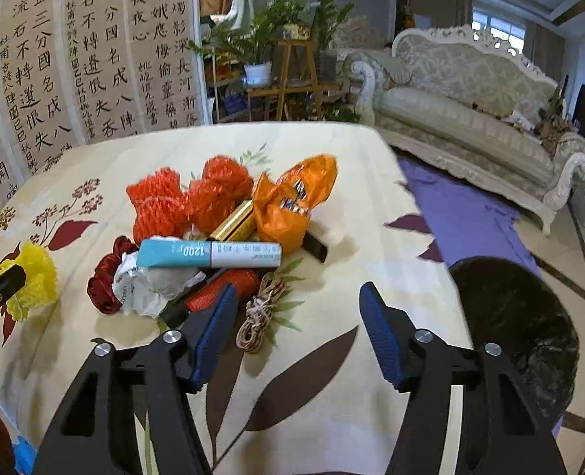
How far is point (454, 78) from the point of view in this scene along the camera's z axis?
1.384m

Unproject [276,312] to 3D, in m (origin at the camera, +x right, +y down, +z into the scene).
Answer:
(-0.011, 0.050, 0.164)

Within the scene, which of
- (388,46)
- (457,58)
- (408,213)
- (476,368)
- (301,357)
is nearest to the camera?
(476,368)

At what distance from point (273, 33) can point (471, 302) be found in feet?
4.776

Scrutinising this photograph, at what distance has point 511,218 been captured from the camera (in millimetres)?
1124

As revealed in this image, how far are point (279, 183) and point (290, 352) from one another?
0.412ft

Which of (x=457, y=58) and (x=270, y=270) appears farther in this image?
(x=457, y=58)

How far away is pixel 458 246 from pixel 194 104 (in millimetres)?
1446

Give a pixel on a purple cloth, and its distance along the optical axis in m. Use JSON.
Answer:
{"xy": [465, 214], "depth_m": 1.149}

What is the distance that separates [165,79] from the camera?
84.9 cm

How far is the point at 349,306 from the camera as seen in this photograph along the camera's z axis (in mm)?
164

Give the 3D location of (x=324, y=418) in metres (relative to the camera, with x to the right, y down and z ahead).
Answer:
(0.017, 0.101, 0.113)

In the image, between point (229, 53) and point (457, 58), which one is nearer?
point (229, 53)

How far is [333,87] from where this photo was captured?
4.156ft

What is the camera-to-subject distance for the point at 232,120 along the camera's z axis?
1.479 meters

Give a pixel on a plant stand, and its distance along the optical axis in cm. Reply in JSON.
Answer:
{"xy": [295, 77], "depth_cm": 121.9}

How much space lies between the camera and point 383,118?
148.6 cm

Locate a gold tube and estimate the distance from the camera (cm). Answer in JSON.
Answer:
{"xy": [232, 220], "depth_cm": 19.7}

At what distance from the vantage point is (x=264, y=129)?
0.390 metres

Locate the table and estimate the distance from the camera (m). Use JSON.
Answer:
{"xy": [338, 409], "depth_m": 0.116}

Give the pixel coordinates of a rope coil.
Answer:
[259,312]

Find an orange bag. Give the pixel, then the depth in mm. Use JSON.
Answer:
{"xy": [295, 201], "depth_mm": 183}

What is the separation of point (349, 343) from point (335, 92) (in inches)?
107.76
